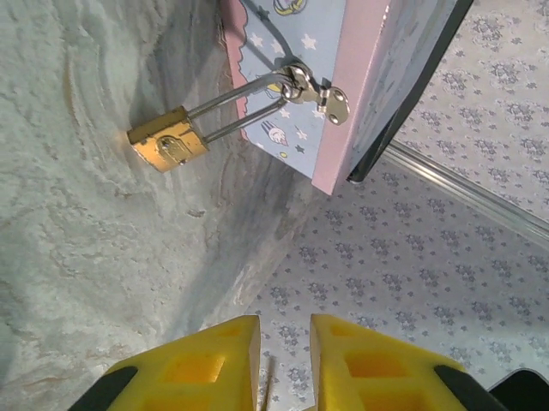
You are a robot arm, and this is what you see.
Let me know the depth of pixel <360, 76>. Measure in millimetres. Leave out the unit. 124
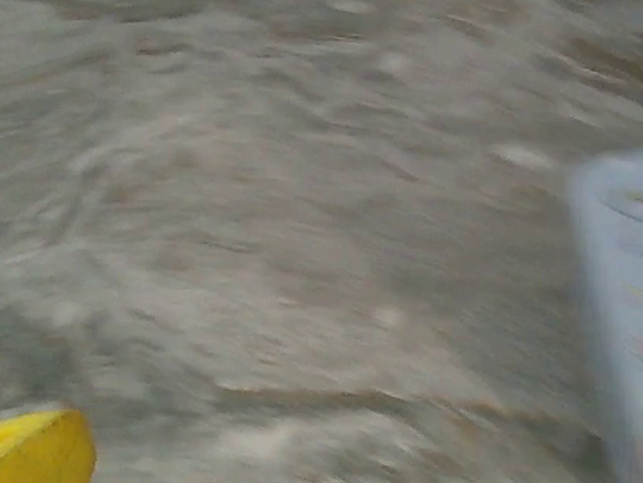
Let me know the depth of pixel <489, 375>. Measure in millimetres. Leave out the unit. 267
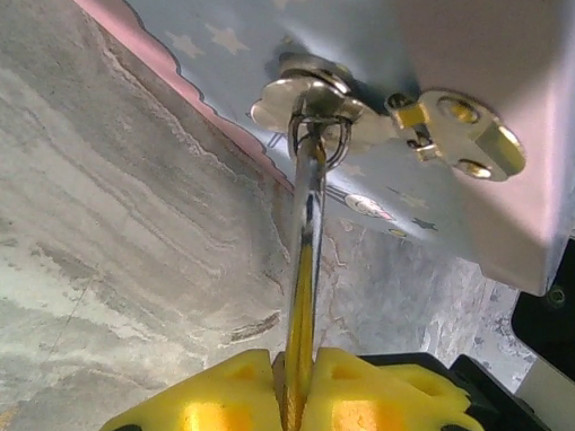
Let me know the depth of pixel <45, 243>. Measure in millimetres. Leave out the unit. 82
